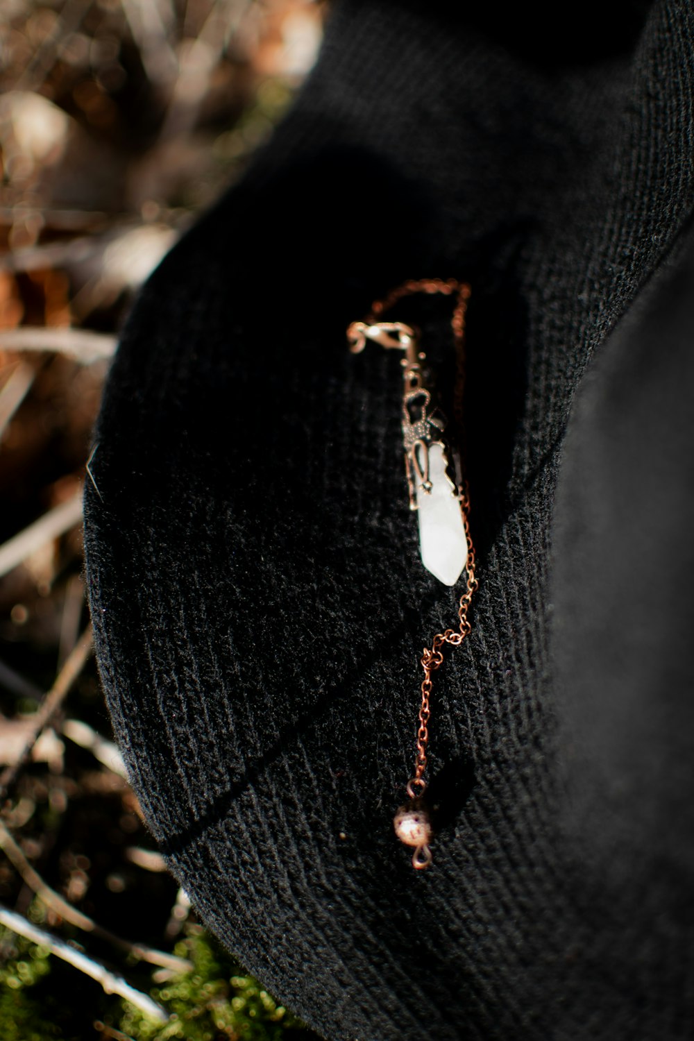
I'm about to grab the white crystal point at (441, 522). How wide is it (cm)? 0.8 centimetres
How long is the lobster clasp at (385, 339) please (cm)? 1.6 centimetres
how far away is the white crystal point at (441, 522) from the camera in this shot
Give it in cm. 22.0 centimetres
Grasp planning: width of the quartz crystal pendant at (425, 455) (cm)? 0.9 centimetres
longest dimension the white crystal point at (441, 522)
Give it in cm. 2.7 centimetres
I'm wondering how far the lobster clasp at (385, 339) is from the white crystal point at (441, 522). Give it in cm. 5.0 centimetres
